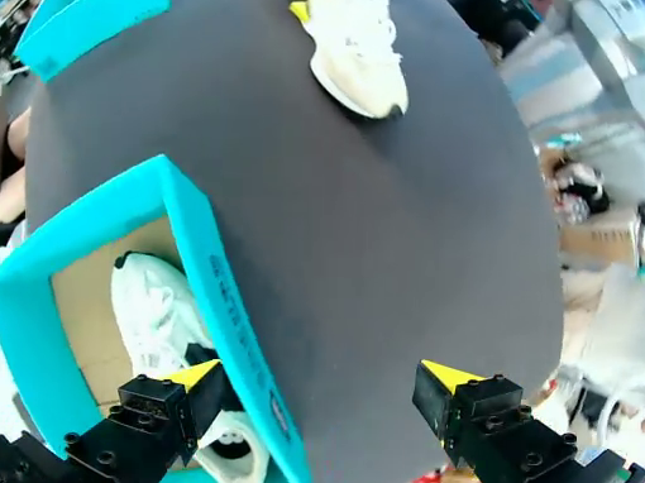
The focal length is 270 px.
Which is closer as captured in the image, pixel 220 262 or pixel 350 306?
pixel 220 262

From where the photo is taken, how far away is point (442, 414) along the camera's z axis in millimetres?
76

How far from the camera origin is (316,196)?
0.329 meters

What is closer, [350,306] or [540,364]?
[350,306]

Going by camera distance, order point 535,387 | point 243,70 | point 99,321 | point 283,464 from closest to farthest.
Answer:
point 283,464 → point 99,321 → point 243,70 → point 535,387

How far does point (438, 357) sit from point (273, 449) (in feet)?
0.949

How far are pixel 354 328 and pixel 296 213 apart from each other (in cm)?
16.3

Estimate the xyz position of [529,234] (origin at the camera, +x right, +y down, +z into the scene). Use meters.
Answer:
(0.406, -0.023, 0.412)

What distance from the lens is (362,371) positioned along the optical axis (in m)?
0.330

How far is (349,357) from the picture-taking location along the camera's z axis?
1.075ft

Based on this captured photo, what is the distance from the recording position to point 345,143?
340 millimetres

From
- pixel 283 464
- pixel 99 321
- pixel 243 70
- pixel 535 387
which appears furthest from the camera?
pixel 535 387

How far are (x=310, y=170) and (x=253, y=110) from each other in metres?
0.114

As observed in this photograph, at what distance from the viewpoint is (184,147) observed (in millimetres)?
297

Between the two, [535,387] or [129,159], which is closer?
[129,159]

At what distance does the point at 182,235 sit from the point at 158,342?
11.7 cm

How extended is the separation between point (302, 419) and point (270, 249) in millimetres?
237

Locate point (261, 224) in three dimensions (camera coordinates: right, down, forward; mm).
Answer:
(-73, -21, 313)

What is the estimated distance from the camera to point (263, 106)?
32.0 centimetres

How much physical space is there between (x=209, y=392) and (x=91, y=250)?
1.023ft

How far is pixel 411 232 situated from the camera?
0.354 metres

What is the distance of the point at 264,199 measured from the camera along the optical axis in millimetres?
316

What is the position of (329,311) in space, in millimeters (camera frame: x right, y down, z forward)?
(9, 87, 325)
